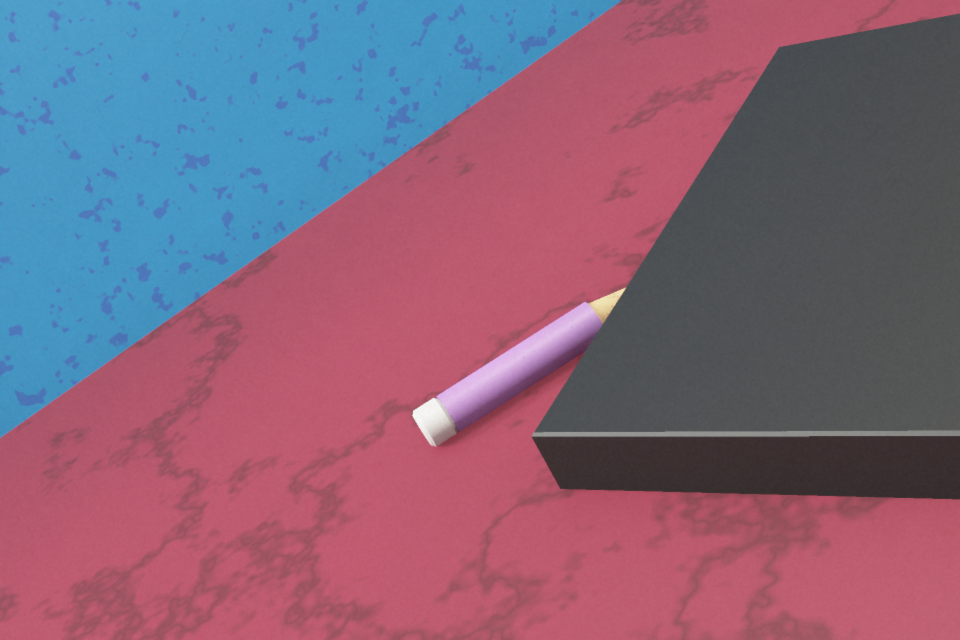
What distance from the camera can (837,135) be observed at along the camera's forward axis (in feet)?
1.38

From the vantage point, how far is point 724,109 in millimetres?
514

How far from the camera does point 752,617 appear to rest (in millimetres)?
310

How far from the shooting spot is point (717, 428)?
33.5cm

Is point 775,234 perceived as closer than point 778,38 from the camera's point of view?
Yes

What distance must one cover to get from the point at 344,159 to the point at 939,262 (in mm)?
454

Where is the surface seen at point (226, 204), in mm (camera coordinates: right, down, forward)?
(-129, -59, 733)

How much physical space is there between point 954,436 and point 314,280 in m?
0.30

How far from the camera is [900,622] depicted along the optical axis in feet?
0.96

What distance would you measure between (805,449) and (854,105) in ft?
0.49

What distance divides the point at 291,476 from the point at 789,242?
0.547ft

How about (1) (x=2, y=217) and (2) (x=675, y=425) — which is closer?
(2) (x=675, y=425)

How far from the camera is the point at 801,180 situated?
0.41m

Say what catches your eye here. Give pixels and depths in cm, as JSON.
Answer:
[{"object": "marker", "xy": [513, 371], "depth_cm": 41.6}]

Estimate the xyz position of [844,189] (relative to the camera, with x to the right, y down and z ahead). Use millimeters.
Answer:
(100, -36, 395)

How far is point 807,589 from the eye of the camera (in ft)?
1.02

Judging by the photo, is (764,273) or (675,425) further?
(764,273)

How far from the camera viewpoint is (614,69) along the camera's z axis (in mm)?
588
